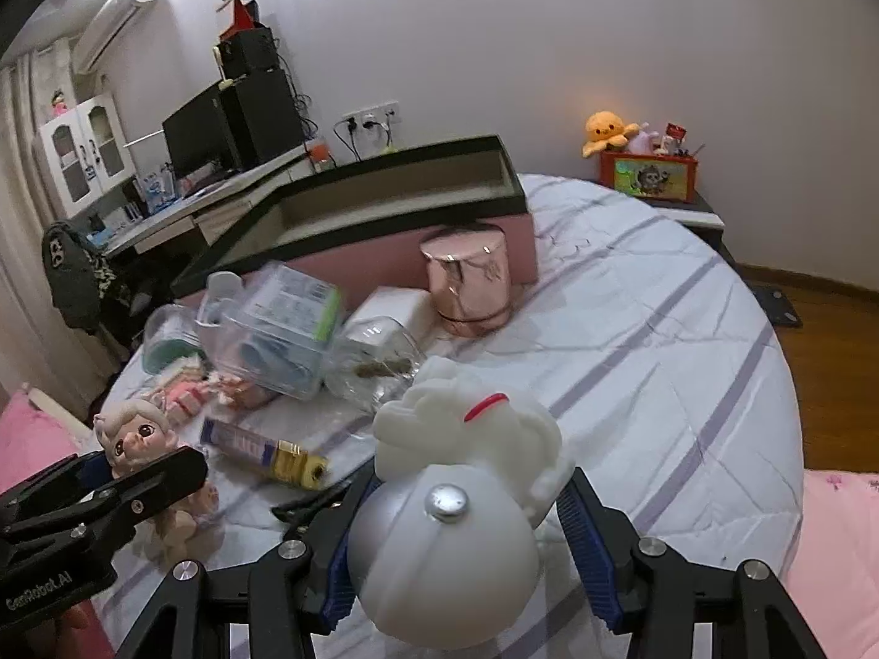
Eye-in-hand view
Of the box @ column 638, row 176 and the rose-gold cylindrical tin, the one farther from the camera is the box.
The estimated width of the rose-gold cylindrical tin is 0.043 m.
